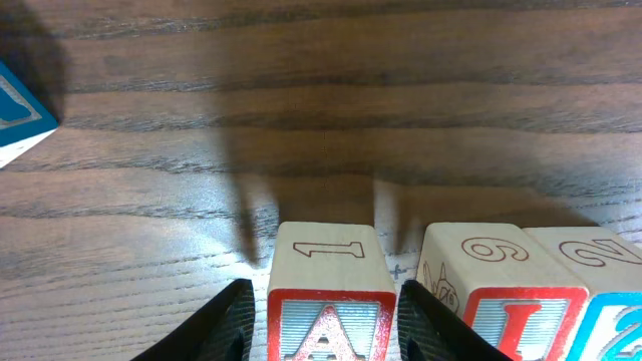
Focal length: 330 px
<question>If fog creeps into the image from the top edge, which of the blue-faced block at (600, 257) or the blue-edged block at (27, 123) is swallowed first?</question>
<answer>The blue-edged block</answer>
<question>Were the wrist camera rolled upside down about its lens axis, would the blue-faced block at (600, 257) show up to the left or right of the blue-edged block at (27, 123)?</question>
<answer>Left</answer>
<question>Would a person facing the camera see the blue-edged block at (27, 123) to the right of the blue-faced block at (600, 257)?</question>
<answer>Yes</answer>
